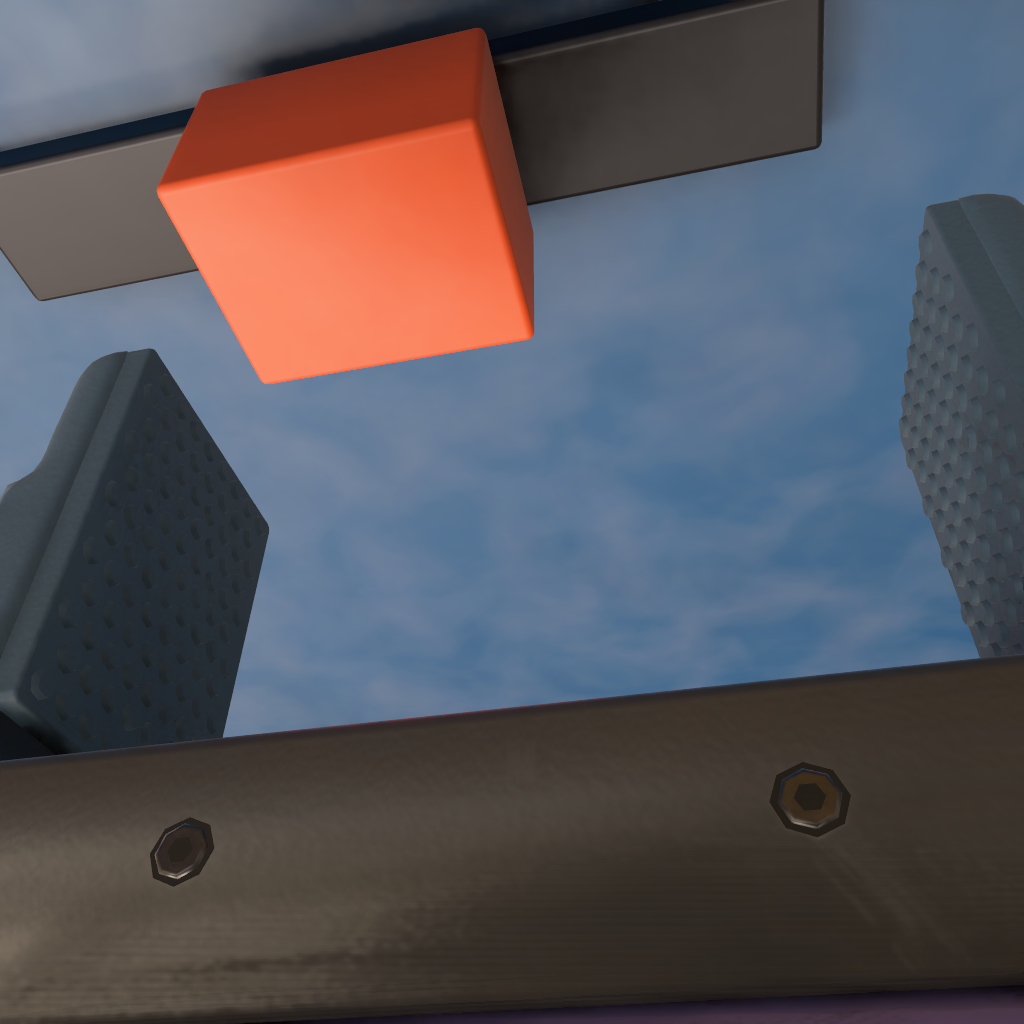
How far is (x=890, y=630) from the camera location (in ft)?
1.373

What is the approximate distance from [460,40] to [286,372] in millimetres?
86

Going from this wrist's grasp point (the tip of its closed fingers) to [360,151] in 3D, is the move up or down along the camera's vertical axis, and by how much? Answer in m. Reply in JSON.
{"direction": "up", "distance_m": 0.056}

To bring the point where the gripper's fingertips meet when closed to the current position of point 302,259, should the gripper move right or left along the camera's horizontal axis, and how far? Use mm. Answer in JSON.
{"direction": "left", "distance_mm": 50}

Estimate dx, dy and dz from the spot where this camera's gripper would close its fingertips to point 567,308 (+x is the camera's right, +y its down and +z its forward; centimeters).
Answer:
(1.3, -4.5, 16.0)

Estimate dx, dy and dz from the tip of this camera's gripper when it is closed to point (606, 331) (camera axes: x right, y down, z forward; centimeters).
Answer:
(2.5, -4.0, 16.7)

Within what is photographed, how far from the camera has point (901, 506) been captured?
357 mm

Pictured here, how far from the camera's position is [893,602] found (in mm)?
403

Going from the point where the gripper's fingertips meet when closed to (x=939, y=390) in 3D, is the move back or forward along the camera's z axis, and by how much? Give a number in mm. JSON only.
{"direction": "back", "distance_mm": 18}

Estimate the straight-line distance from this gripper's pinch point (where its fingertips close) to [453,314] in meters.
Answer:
0.098

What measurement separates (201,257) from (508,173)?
72mm

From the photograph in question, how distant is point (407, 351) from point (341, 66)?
65mm

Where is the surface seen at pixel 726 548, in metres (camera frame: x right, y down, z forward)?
(0.084, 0.014, 0.377)

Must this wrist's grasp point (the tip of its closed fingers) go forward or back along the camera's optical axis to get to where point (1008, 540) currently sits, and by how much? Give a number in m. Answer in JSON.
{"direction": "back", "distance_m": 0.035}

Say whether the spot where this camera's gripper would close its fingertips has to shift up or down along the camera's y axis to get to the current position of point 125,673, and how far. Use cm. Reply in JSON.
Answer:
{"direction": "down", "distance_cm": 3.4}

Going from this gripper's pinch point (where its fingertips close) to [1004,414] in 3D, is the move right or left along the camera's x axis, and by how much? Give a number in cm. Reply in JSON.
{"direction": "right", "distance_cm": 4.3}

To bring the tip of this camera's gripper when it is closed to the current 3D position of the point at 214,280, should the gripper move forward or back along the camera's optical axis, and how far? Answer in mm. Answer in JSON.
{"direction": "forward", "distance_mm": 85}

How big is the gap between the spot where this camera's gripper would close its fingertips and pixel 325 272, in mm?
102

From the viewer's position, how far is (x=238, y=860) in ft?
0.218

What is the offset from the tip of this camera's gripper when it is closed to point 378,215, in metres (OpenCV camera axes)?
(-0.032, -0.046, 0.073)
